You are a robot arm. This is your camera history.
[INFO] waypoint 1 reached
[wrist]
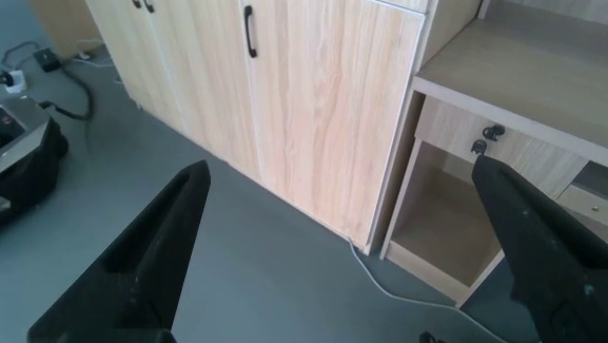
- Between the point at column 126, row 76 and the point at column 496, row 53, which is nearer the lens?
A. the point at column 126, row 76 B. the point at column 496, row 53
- B. the point at column 496, row 53
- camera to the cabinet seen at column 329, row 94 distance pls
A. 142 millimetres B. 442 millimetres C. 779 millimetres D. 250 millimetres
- C. 779 millimetres
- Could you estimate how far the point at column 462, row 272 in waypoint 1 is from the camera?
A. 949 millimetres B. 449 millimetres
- A. 949 millimetres
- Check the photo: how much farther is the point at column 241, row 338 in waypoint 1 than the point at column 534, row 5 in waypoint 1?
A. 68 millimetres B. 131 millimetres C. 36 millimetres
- B. 131 millimetres
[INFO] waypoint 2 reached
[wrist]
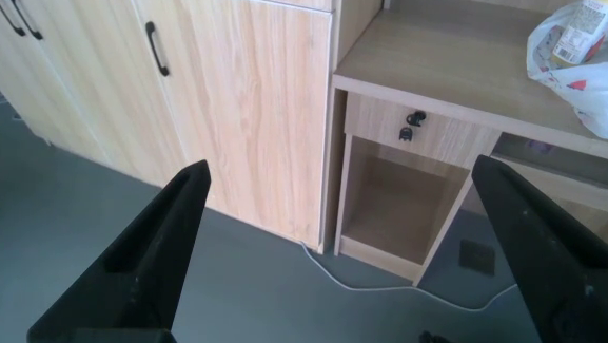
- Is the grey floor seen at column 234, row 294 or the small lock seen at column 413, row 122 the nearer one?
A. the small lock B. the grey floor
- A. the small lock
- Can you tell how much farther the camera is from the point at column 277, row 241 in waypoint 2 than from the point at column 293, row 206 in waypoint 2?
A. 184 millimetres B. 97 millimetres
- A. 184 millimetres
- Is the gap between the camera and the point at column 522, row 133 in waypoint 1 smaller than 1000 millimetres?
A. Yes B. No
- A. Yes
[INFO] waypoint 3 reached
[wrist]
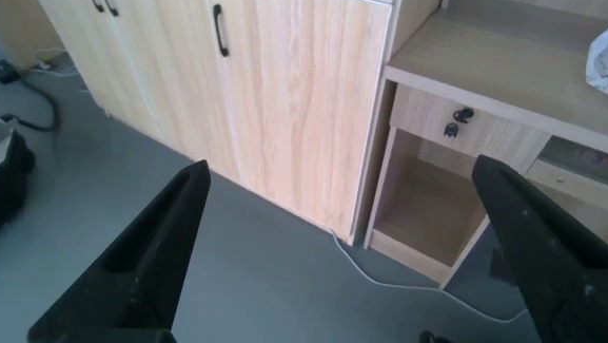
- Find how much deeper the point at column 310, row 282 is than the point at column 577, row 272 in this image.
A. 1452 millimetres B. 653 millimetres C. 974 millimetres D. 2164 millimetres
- C. 974 millimetres
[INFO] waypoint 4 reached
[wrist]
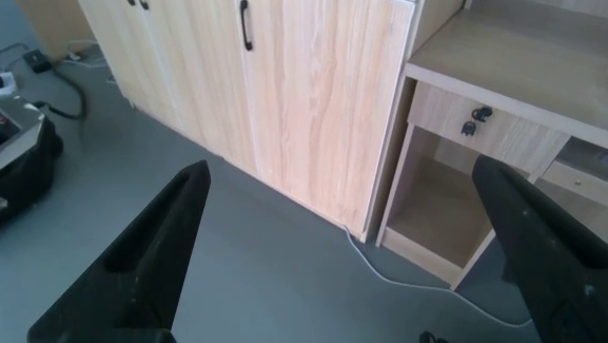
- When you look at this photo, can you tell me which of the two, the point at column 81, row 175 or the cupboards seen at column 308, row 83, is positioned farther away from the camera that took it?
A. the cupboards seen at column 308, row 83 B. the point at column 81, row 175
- B. the point at column 81, row 175
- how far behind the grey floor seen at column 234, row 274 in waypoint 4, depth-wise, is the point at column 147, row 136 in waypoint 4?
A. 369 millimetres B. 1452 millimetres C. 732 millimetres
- A. 369 millimetres
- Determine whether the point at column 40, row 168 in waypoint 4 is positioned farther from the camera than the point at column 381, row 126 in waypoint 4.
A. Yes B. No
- A. Yes
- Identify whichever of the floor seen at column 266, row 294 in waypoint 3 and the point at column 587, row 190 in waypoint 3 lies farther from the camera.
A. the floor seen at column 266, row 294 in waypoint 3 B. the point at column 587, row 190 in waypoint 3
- A. the floor seen at column 266, row 294 in waypoint 3
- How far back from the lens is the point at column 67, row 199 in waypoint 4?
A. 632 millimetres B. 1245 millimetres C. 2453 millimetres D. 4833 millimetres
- B. 1245 millimetres
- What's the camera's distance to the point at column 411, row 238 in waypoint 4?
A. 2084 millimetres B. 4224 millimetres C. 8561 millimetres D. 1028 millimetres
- D. 1028 millimetres
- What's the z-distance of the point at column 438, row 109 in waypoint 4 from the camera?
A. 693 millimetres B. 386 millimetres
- A. 693 millimetres
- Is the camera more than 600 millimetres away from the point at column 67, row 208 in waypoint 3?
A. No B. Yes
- B. Yes
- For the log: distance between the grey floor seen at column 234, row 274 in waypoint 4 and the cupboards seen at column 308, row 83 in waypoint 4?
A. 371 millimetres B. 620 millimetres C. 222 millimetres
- B. 620 millimetres
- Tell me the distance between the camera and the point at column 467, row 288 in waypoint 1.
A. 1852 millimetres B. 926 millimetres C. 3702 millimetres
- B. 926 millimetres
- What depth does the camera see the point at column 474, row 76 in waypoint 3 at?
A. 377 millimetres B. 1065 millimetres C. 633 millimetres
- C. 633 millimetres
